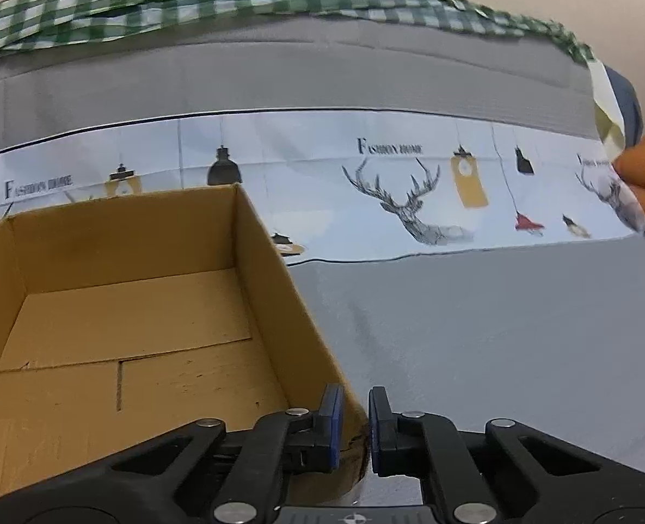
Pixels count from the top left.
The estimated depth of point (287, 240) from the camera is 0.61m.
The estimated depth of point (459, 40) from the camera is 0.74m.
The estimated depth of point (134, 88) from the camera is 0.57m.
The estimated depth of point (106, 162) from the camera is 0.58m.
